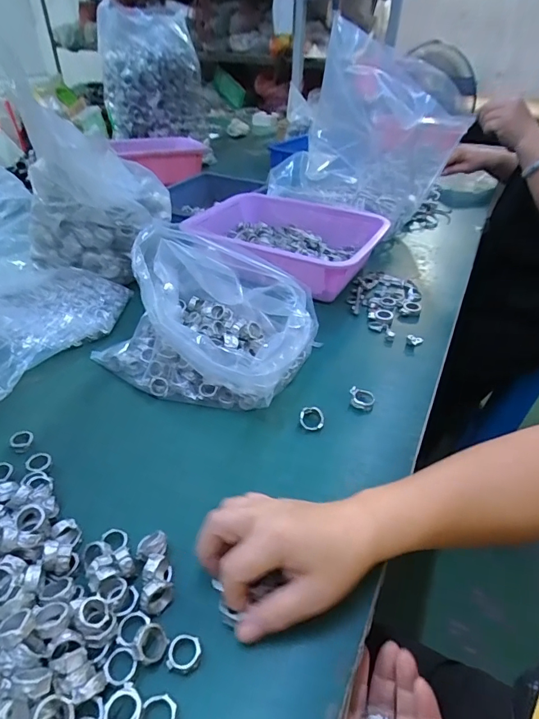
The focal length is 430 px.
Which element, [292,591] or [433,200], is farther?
[433,200]

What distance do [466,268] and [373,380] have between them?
13.83 inches

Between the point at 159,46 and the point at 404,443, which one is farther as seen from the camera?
the point at 159,46

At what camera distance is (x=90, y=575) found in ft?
1.009

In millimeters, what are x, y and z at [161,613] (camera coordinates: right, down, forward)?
(-77, 180, 302)

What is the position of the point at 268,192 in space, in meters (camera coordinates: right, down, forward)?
(-0.002, -0.325, 0.830)

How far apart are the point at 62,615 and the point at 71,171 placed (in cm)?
48.3

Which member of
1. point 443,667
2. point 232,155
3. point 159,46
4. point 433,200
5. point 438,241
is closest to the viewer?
point 443,667

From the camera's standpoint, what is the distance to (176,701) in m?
0.263

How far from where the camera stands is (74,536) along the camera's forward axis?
341mm

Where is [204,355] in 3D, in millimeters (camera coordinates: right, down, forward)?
(-63, -4, 411)

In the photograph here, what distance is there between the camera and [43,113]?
481 millimetres

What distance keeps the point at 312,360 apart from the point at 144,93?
3.126 ft

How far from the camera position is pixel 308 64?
6.178 feet

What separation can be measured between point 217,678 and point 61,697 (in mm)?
92

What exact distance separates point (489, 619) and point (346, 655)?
2.884 feet

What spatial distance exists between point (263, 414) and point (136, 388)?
15.0 cm

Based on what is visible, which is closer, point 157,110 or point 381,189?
point 381,189

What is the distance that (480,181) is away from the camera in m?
0.993

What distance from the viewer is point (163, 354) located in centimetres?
48.9

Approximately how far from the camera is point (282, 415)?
0.460 meters

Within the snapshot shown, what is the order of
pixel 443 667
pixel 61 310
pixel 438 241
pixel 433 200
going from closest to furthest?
pixel 443 667
pixel 61 310
pixel 438 241
pixel 433 200

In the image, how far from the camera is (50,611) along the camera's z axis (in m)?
0.283
